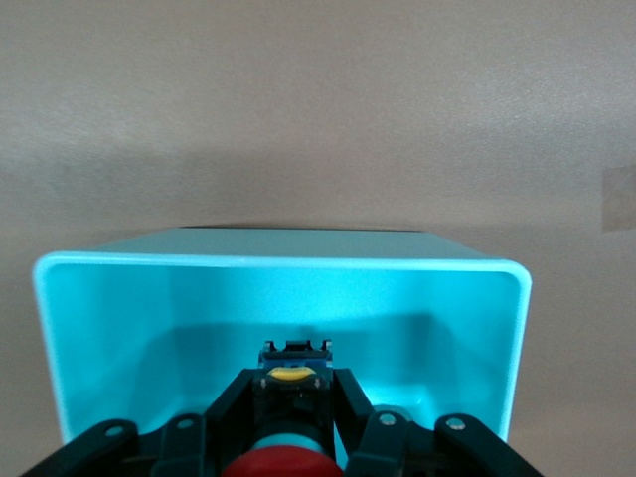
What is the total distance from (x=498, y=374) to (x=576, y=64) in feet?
0.43

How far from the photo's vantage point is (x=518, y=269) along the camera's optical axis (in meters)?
0.11

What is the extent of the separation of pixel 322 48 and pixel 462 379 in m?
0.14

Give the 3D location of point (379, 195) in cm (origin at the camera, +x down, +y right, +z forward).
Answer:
(-2.1, 2.6, 17.3)

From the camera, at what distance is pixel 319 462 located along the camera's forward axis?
0.332ft

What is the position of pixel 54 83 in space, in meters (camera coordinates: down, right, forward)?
(-0.068, -0.114, 0.164)

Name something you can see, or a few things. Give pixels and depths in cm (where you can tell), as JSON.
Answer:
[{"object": "red button", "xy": [279, 465]}, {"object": "cyan box", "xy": [100, 328], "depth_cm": 13.4}]

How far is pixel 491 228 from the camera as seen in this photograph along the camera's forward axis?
0.18 metres

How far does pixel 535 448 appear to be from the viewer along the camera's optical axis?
20.3 centimetres

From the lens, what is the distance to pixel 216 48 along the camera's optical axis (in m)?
0.16

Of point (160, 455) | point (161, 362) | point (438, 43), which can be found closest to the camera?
point (160, 455)

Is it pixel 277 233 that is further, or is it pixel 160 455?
pixel 277 233

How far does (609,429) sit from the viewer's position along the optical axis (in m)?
0.20

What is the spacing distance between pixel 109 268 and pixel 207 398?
96mm

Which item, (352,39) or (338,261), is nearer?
(338,261)

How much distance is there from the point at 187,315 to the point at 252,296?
0.03 m

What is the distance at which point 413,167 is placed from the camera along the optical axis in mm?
170

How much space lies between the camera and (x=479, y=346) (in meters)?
0.14
